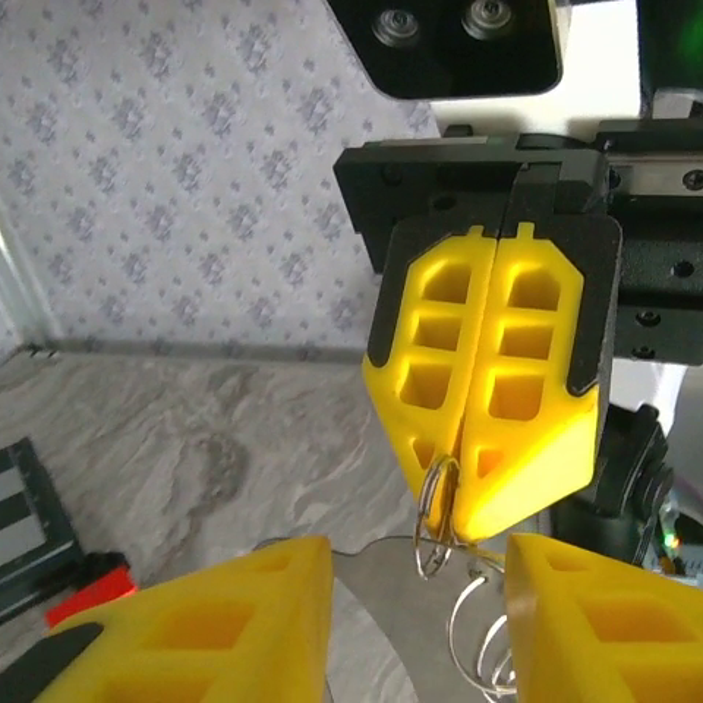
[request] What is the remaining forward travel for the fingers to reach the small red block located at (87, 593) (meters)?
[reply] About 0.239m
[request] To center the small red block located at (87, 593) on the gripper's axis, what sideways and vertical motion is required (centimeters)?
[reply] Left 24.8cm; down 27.9cm
